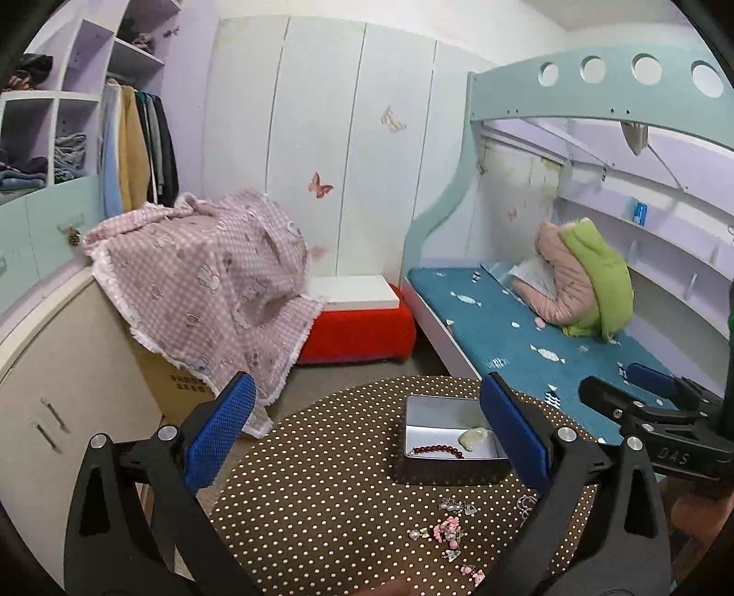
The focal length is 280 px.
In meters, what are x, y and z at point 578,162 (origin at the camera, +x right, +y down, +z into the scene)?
(1.511, -0.948, 1.423)

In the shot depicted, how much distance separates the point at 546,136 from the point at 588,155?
1.117 ft

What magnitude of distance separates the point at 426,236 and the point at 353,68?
1025 mm

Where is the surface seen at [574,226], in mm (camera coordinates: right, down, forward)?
(1064, -354, 1133)

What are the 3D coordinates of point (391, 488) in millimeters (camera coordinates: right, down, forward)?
(28, 227, 274)

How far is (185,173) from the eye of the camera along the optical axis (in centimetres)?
106.2

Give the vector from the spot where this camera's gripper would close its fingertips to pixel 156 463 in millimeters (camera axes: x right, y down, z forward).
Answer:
(-56, 10, -82)

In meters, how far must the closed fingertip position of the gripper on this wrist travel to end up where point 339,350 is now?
1.27

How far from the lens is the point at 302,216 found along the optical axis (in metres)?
1.39

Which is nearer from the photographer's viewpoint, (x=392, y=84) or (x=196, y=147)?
(x=196, y=147)

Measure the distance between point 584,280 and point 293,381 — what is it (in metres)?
1.51

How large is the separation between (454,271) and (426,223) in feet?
1.13

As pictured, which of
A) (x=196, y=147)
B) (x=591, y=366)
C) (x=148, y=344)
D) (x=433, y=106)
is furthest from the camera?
(x=433, y=106)

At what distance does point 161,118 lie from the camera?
2.637 feet

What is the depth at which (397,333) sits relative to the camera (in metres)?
1.40

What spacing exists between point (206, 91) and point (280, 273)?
1013 mm

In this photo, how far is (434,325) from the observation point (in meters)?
1.26

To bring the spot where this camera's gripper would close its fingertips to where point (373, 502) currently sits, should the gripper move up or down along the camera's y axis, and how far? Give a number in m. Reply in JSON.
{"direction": "down", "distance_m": 0.200}

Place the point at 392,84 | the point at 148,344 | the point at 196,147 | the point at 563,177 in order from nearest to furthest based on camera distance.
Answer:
the point at 148,344, the point at 196,147, the point at 392,84, the point at 563,177

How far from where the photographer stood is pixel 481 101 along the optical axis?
1.13 m

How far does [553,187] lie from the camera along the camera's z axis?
5.230 feet

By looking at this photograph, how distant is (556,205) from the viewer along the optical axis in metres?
1.66

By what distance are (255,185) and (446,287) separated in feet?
3.67

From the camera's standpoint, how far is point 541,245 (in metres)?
1.32

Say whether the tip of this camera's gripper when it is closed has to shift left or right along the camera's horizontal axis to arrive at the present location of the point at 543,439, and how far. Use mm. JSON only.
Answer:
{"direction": "right", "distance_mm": 52}

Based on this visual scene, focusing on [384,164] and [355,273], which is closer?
[384,164]

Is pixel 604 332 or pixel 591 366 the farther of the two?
pixel 604 332
